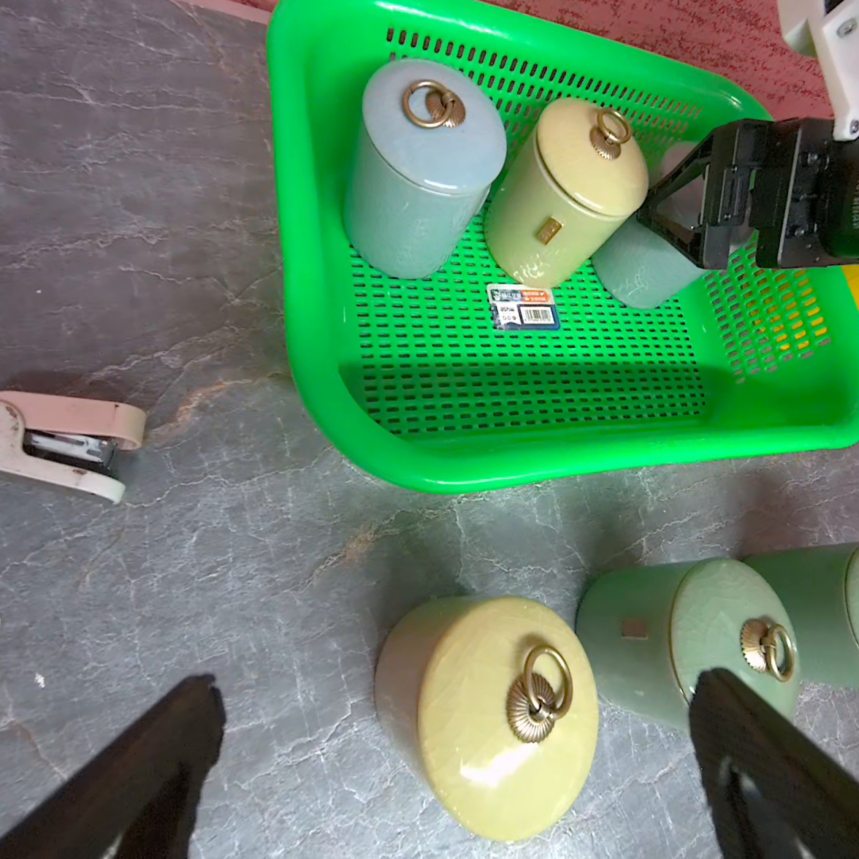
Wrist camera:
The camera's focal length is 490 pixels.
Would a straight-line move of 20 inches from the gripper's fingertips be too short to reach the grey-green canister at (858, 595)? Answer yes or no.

No.

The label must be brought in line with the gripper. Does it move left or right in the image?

Left.

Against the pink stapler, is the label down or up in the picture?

Up.

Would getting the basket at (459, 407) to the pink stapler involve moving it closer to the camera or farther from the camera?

Closer.

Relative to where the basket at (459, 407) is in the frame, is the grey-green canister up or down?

Down.

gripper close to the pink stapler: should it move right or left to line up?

Left.

